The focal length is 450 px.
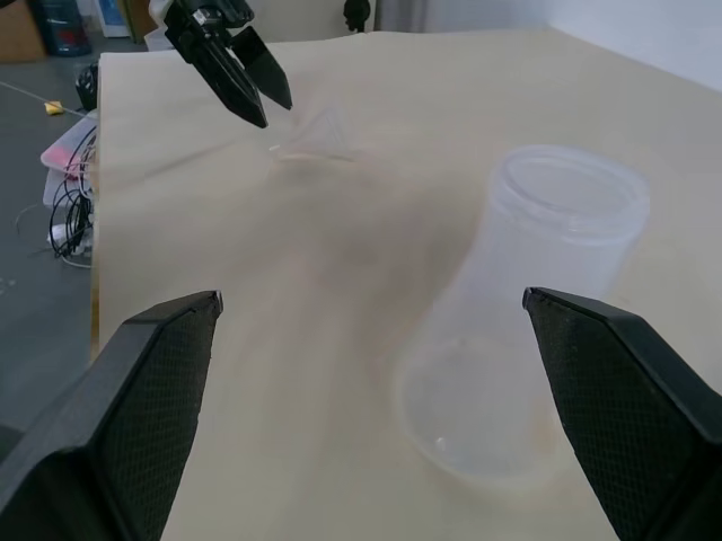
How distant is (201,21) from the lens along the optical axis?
0.283 metres

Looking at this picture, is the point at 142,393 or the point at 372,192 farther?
the point at 372,192

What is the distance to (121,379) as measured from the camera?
61 millimetres

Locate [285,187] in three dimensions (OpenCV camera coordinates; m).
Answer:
(-0.057, -0.067, 0.363)

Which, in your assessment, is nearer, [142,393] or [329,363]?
[142,393]

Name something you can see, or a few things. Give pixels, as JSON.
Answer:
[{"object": "funnel", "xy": [320, 136]}]

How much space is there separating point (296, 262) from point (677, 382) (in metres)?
0.248

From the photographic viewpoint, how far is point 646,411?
6.3cm

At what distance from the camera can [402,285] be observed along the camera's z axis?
272mm

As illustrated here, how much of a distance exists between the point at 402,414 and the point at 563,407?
0.421ft

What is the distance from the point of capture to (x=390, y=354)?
23.1 centimetres

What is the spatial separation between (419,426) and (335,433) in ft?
0.124

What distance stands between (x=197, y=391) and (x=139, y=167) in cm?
34.9

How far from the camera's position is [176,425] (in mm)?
74

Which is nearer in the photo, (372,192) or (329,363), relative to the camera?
(329,363)

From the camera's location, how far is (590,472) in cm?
7.5

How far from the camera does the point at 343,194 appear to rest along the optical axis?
1.176ft

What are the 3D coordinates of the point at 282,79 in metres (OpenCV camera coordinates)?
(-0.058, -0.152, 0.351)
